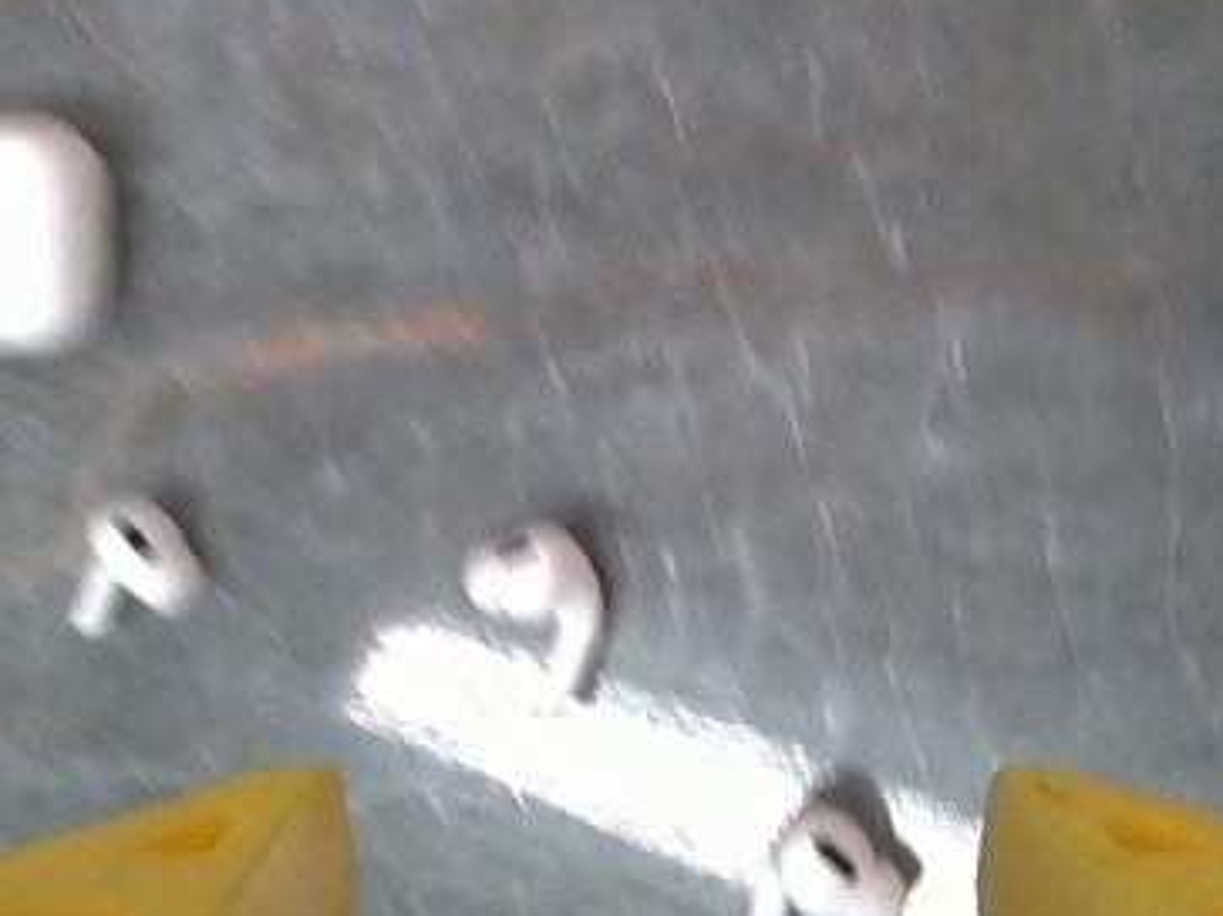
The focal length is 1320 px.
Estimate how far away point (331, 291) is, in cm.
24.3
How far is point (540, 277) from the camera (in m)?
0.227
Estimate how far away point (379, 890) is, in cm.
24.0
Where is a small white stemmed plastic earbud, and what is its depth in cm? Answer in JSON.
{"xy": [143, 557], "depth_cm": 24.8}
